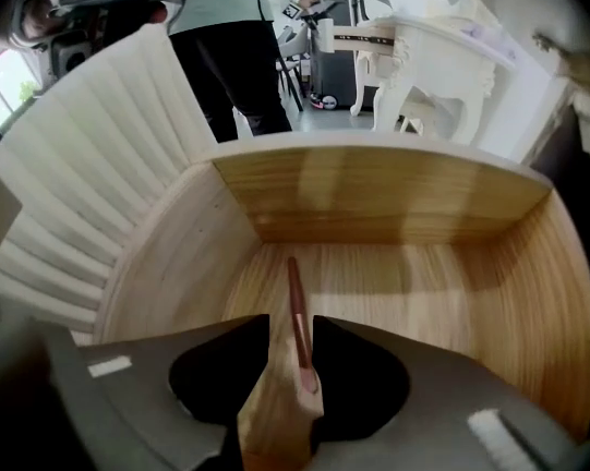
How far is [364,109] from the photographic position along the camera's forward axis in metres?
1.28

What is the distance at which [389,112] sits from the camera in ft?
1.50

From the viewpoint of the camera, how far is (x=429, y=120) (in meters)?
0.57

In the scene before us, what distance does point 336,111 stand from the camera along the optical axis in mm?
1336

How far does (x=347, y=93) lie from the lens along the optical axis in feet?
4.05

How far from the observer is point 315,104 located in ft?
4.49

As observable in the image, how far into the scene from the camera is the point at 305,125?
125.0 centimetres
